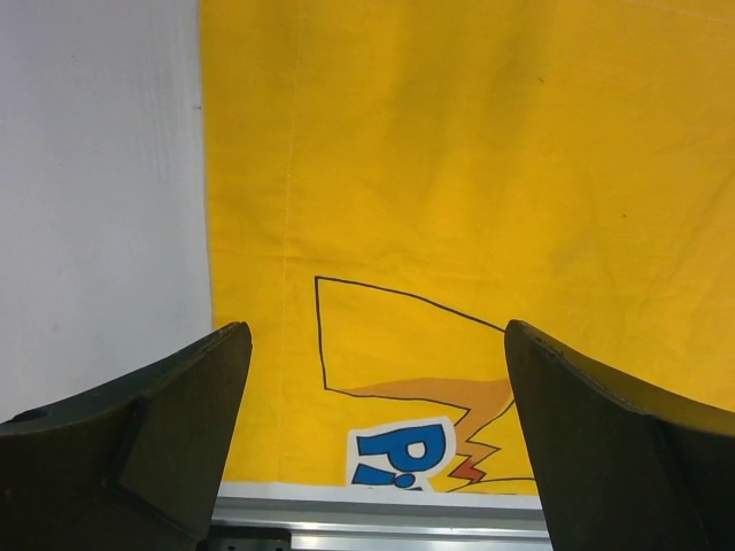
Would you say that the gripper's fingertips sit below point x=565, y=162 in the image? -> Yes.
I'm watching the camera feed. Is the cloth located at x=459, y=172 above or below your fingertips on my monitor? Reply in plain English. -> In the picture, the cloth located at x=459, y=172 is above the fingertips.
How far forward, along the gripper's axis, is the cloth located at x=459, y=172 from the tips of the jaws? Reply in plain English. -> The cloth located at x=459, y=172 is 11.0 cm ahead.
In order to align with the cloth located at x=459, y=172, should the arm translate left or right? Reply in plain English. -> Right, as far as I can tell.
